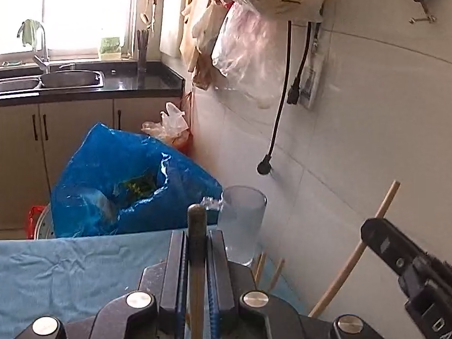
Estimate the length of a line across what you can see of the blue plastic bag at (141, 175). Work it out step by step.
Real span ≈ 41.5 cm
Opposite edges: (57, 182), (205, 171)
Apparent span = √((205 − 57)² + (182 − 171)²) = 148 px
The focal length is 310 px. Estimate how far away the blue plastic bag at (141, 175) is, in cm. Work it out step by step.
Distance = focal length × real span ÷ apparent span = 310 × 41.5 ÷ 148 = 86.9 cm
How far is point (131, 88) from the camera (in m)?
1.448
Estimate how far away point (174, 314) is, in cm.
7.8
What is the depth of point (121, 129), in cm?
148.6
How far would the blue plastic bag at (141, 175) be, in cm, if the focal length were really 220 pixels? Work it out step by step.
Distance = focal length × real span ÷ apparent span = 220 × 41.5 ÷ 148 = 61.7 cm
